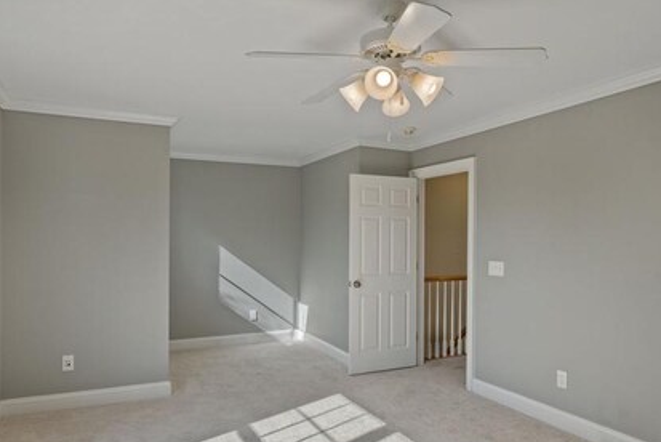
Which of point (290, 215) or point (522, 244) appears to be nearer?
point (522, 244)

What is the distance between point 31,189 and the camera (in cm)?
377

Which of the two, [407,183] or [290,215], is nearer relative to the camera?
[407,183]

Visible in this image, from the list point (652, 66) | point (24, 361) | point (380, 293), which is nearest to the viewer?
point (652, 66)

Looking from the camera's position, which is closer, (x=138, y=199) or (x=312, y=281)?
(x=138, y=199)

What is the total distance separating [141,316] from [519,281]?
316cm

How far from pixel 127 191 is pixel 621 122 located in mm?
3699

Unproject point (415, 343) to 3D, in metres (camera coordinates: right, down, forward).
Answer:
(0.92, 1.34, 5.13)

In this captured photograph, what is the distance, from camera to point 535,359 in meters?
3.66

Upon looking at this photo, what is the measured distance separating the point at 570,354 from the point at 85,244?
12.5 feet

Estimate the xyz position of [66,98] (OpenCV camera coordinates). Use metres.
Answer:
(-1.97, -0.90, 3.70)

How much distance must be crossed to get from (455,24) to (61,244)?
3.29 m

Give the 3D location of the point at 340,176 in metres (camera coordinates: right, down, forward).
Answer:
(0.11, -0.47, 5.46)

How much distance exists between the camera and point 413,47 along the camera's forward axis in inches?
81.2

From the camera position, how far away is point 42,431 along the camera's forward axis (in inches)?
129

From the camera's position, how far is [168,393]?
13.4 ft

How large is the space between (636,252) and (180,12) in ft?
9.65

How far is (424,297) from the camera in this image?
5.52 m

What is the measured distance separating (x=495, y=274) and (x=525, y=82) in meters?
1.60

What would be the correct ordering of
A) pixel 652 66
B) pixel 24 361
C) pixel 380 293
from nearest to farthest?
1. pixel 652 66
2. pixel 24 361
3. pixel 380 293

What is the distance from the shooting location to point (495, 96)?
3.60 meters

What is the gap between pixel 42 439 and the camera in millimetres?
3137

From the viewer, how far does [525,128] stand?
3866 millimetres
